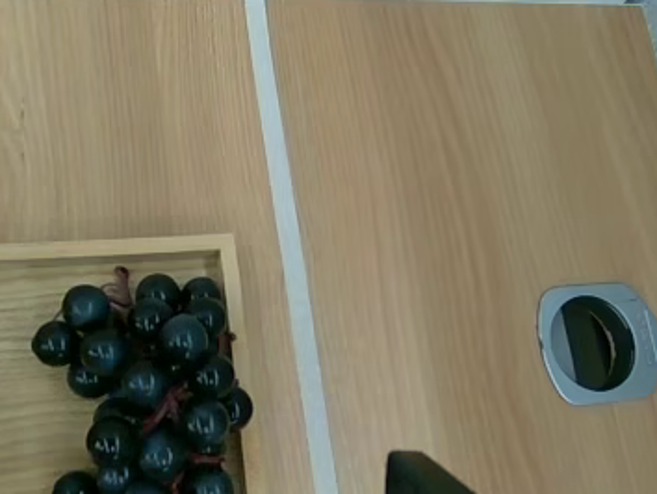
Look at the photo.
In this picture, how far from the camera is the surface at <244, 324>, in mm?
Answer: 345mm
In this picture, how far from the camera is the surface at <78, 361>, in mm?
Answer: 305mm
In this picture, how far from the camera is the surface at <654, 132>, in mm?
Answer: 481mm
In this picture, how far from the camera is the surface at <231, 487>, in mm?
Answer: 293mm
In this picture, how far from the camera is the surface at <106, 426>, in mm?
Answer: 279mm
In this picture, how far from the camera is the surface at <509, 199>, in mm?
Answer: 435mm
